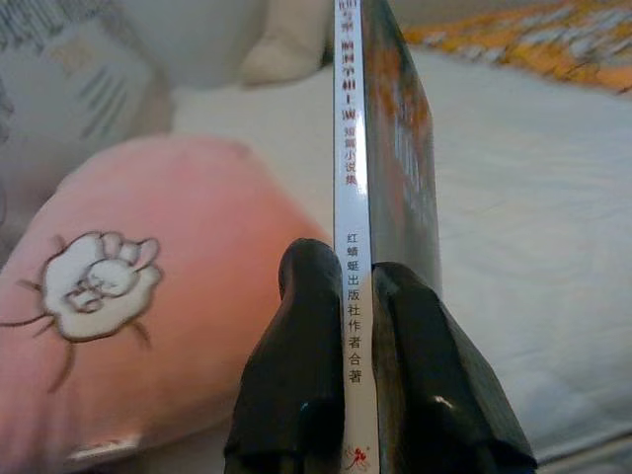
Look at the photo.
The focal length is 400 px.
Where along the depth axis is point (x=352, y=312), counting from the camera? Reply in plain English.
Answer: In this image, the depth of point (x=352, y=312) is roughly 9 cm.
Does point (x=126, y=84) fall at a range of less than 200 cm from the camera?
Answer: Yes.
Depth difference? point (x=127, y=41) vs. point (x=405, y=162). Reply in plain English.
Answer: The difference in camera distance, point (x=127, y=41) minus point (x=405, y=162), is 80 cm.
